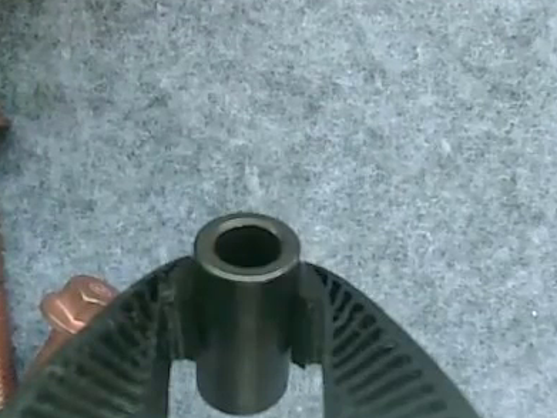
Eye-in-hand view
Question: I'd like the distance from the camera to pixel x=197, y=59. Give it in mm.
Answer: About 158 mm.

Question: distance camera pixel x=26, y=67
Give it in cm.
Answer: About 16.1 cm.

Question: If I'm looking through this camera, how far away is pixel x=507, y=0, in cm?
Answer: About 15.2 cm.

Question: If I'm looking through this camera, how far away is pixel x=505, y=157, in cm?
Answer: About 15.2 cm.

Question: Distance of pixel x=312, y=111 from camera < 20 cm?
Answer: Yes.

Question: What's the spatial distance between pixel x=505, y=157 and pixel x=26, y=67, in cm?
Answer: About 11.9 cm.

